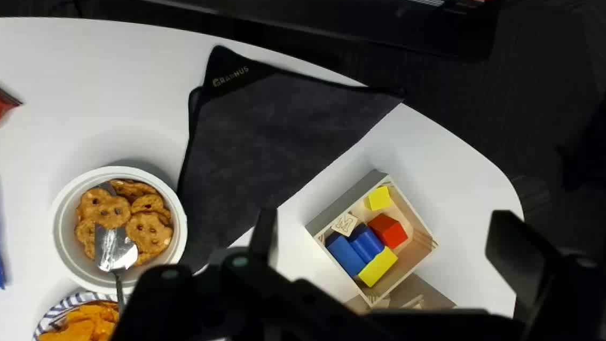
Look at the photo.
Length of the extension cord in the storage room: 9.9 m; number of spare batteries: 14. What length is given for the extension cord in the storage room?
The extension cord's length is given as 9.9 m.
Which has the larger depth value, the box seen at (424, 297) or point (411, 28)? Tell me briefly.
The farther one is point (411, 28).
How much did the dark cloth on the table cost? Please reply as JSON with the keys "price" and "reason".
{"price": null, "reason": "I can't tell what the cloth cost from a photo."}
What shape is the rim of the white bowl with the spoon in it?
The rim of the bowl is round.
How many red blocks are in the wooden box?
There is one red block in the wooden box.
Could you figure out which of point (256, 244) and point (528, 139) is farther away? Tell me briefly.
Point (528, 139) is the more distant one.
